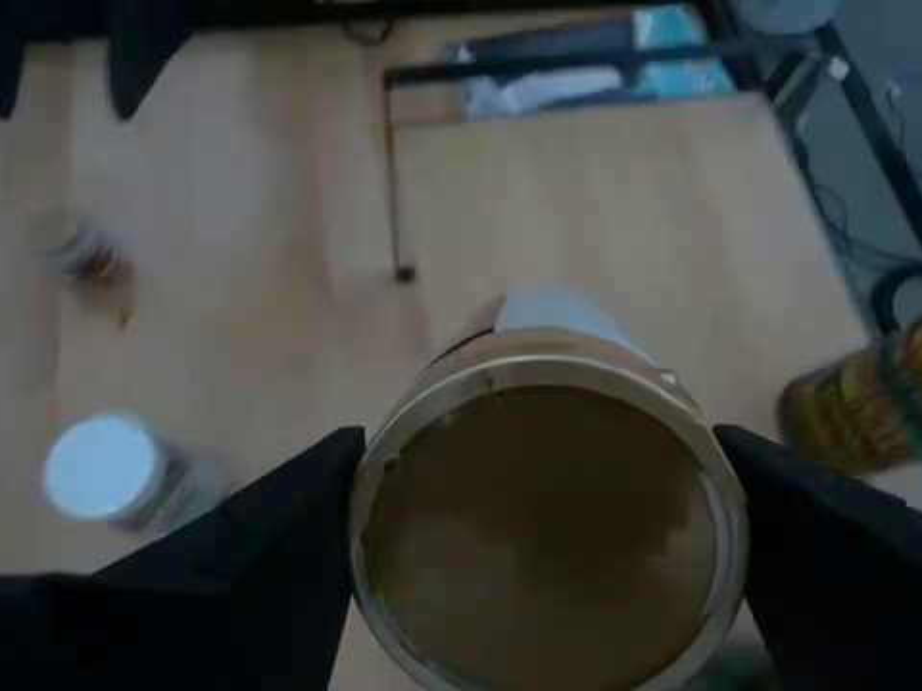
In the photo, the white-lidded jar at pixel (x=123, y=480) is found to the left of the gripper.
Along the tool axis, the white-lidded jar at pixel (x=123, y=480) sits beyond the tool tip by 13.2 centimetres.
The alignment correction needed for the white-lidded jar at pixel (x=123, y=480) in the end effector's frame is 16.4 centimetres to the left and 9.2 centimetres down.
